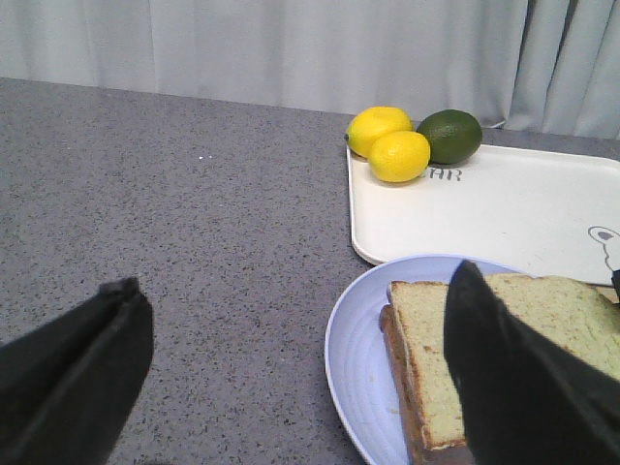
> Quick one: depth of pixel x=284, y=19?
65.2 centimetres.
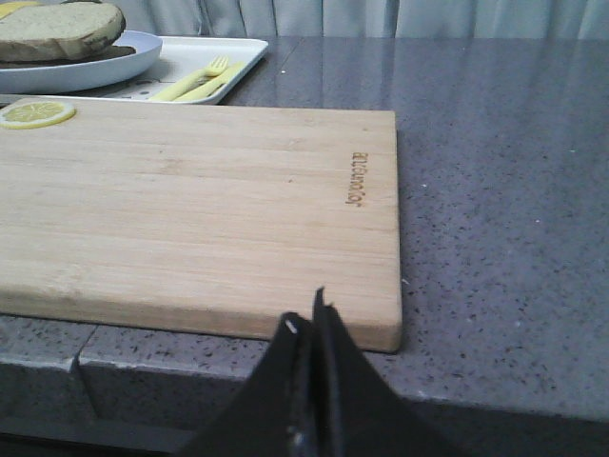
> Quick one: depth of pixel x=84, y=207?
26.1 centimetres.
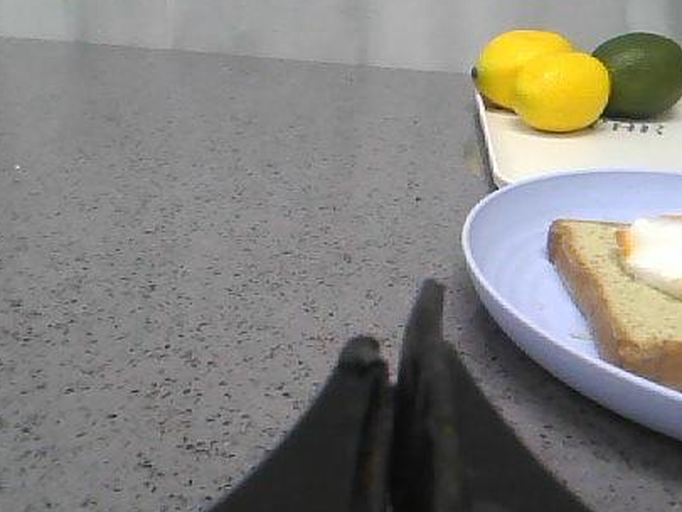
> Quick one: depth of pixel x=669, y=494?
24.4 centimetres.
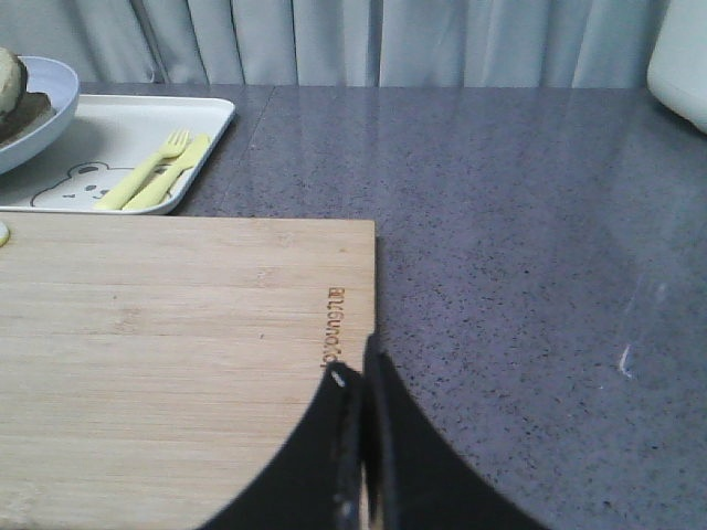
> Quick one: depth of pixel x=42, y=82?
56.3 centimetres.
